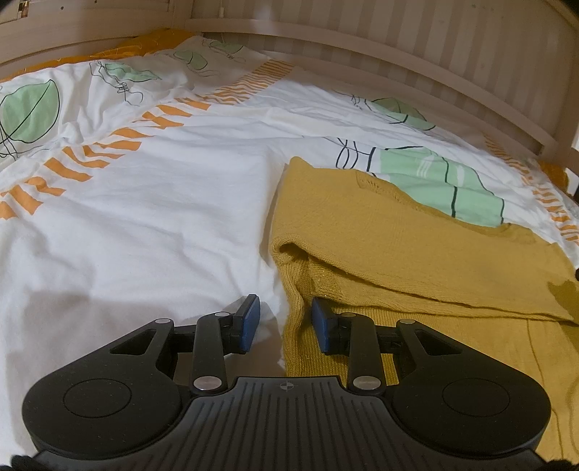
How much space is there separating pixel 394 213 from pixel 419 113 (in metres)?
0.734

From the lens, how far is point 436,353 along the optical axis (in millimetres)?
76

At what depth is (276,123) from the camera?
1.186ft

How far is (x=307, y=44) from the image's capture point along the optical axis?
84.0 centimetres

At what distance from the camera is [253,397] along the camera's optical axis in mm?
56

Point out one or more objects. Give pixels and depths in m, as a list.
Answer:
- mustard-yellow knitted garment [415, 246]: 0.160 m
- pale slatted bed rail [415, 61]: 0.766 m
- white duvet cover [163, 203]: 0.177 m

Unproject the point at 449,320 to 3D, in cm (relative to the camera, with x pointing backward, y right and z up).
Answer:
(-13.1, 9.5, -4.5)

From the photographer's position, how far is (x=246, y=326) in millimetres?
101

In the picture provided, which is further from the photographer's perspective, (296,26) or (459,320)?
(296,26)

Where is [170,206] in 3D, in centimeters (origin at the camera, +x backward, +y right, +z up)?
(-17.6, -8.1, 2.5)

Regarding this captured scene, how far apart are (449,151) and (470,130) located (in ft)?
1.662

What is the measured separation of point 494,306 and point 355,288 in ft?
0.331

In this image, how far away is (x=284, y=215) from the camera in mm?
171

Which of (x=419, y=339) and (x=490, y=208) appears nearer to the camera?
(x=419, y=339)

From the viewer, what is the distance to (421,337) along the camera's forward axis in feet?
0.276

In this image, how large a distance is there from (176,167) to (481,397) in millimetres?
250

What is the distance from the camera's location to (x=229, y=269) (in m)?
0.145

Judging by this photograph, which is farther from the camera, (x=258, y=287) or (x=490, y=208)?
(x=490, y=208)
